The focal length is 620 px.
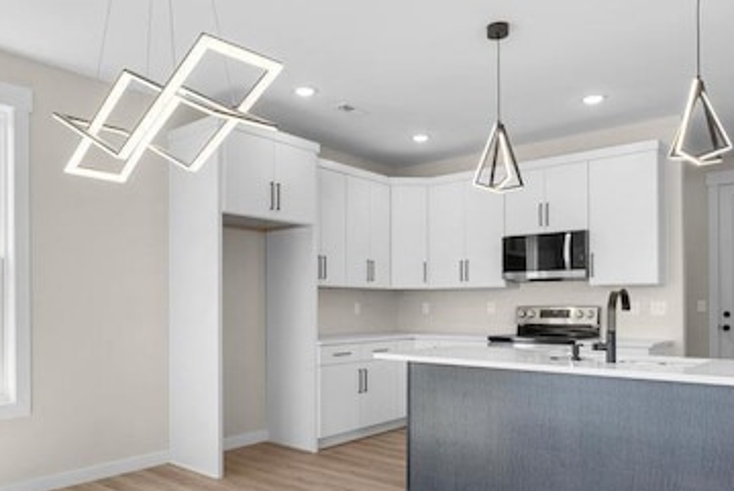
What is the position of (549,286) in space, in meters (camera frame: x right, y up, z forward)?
(1.66, -0.39, 5.73)

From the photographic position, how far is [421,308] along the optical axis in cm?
655

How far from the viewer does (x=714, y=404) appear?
267 cm

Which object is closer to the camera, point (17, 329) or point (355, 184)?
point (17, 329)

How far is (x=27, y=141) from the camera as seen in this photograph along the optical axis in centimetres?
382

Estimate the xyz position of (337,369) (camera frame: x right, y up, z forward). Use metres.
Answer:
(-0.25, -1.04, 5.03)

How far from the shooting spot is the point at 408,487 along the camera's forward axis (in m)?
3.65

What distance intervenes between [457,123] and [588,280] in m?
1.69

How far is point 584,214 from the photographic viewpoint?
5262mm

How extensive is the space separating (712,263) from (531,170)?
8.16ft

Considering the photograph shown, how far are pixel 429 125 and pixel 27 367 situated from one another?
3.58 m

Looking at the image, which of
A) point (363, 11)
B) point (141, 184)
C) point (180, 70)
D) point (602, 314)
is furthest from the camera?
point (602, 314)

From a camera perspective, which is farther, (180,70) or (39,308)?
(39,308)

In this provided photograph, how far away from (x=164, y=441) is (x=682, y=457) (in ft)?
11.0

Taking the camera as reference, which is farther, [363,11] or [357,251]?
[357,251]

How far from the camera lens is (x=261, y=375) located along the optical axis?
5.18 m

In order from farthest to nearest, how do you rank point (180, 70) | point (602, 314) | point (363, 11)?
point (602, 314) > point (363, 11) > point (180, 70)

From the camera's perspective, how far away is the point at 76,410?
12.8 feet

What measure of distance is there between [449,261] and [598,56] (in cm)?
242

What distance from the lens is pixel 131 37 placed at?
359cm

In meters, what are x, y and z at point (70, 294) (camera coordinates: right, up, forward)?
(-1.93, -0.32, 3.93)

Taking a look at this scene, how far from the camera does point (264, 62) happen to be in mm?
1816

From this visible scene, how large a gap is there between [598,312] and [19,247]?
14.5 ft
